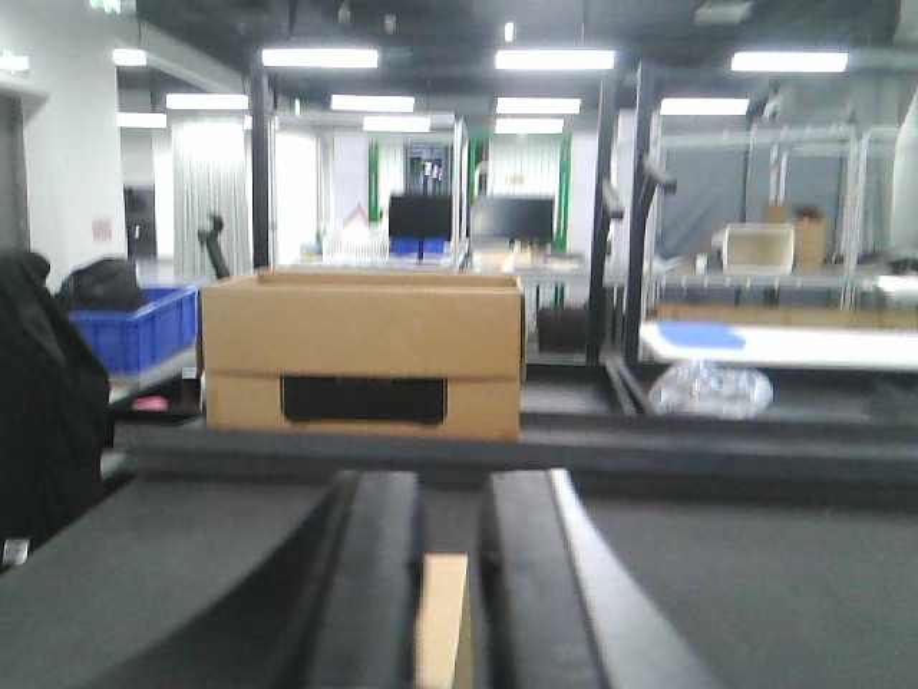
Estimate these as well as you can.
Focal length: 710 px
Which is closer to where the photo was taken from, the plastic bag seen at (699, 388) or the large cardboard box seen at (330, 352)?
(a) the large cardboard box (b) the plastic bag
a
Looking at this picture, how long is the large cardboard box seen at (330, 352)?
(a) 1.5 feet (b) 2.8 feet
a
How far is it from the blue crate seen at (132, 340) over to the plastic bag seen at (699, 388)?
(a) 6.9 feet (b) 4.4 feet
b
